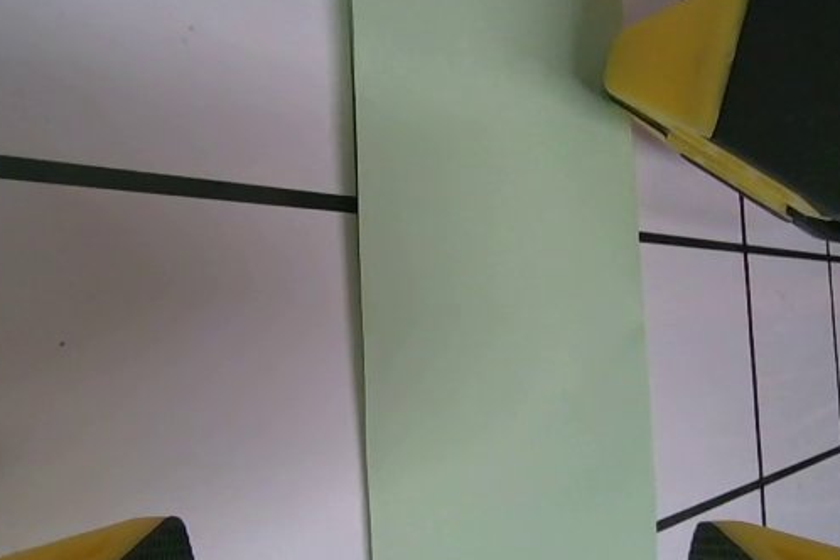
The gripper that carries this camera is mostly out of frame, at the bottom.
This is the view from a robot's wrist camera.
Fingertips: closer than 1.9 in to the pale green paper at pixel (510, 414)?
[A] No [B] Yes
A
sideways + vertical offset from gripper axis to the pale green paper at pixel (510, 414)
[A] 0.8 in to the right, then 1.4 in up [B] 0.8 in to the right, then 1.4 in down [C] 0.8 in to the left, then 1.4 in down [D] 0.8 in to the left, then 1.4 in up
B
